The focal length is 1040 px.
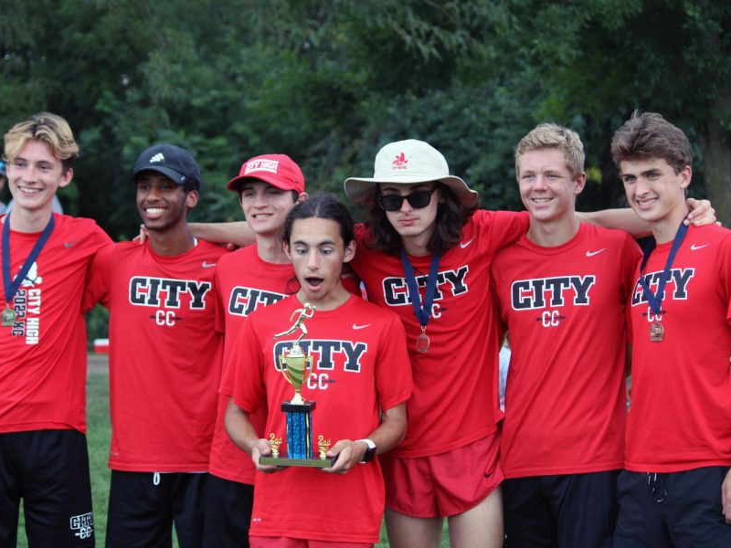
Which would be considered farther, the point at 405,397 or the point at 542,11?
the point at 542,11

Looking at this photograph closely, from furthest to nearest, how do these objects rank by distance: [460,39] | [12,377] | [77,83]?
[77,83], [460,39], [12,377]

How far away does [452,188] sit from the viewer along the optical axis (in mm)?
4887

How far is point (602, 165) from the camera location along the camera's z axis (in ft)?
44.5

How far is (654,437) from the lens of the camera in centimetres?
437

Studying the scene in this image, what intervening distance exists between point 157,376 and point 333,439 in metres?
1.18

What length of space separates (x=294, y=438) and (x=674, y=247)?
181 centimetres

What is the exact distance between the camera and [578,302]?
4.71m

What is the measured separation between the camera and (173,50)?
17766 mm

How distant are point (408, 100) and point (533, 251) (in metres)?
11.2

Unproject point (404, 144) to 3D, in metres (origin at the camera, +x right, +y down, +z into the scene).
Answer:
(0.18, -0.60, 4.83)

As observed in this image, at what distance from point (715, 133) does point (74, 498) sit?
817 cm

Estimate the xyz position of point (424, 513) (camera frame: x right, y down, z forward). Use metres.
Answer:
(0.27, 1.10, 4.75)

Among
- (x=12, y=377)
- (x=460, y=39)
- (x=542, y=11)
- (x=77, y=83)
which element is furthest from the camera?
(x=77, y=83)

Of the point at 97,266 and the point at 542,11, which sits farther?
the point at 542,11

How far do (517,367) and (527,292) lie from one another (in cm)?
35

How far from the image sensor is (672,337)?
4.34m

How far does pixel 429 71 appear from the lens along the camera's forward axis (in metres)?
15.6

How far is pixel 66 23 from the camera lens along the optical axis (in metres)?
20.0

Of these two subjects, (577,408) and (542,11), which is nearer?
(577,408)

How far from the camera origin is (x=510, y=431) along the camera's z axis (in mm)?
4749

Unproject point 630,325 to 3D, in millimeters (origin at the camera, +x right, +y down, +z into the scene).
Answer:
(1182, 230, 4633)

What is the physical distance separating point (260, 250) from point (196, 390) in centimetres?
76
